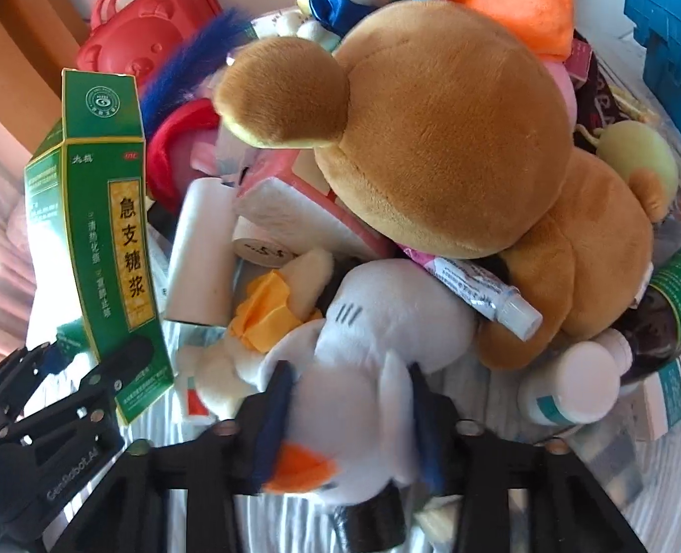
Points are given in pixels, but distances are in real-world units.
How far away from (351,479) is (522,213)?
0.324 feet

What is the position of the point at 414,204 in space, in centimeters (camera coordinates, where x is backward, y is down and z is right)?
(-7.7, -1.9, 1.9)

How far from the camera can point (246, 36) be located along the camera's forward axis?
0.250 meters

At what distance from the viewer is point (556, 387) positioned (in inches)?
3.51

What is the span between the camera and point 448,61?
0.062 meters

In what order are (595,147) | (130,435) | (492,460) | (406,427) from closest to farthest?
(492,460)
(406,427)
(595,147)
(130,435)

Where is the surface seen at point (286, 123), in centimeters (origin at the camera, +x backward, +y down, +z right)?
(-6.8, -3.7, -1.3)

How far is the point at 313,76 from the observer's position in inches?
2.57

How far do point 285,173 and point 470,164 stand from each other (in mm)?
77

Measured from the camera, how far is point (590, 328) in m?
0.095

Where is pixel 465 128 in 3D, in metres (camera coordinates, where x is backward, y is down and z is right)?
(-0.066, -0.037, 0.031)

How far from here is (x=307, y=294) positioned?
0.142 meters

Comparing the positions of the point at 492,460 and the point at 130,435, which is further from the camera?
the point at 130,435

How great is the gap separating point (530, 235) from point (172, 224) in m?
0.230

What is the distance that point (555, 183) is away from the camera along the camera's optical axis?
79 mm

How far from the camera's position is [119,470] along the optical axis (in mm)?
52

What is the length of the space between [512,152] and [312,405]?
9.7cm

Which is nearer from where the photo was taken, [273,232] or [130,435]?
[273,232]

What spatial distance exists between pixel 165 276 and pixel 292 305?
12.8 centimetres

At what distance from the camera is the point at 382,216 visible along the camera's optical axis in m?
0.086

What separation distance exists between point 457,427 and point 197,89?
1.049 ft

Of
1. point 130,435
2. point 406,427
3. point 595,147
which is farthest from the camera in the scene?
point 130,435

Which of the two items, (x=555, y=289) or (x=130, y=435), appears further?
(x=130, y=435)
